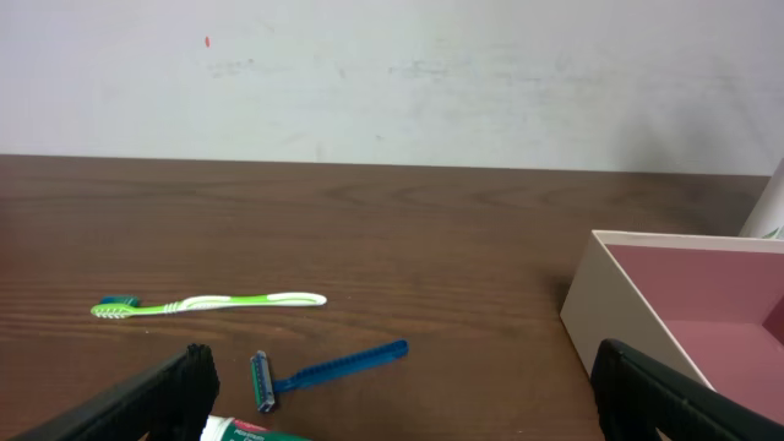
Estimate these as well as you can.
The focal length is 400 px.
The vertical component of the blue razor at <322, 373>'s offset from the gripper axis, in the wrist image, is 6.0 inches down.
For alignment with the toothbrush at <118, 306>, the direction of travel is left.
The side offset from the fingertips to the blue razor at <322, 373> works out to 2.0 inches to the left.
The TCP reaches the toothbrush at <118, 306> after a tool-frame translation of 9.1 inches to the left, 5.4 inches down and 7.6 inches forward.
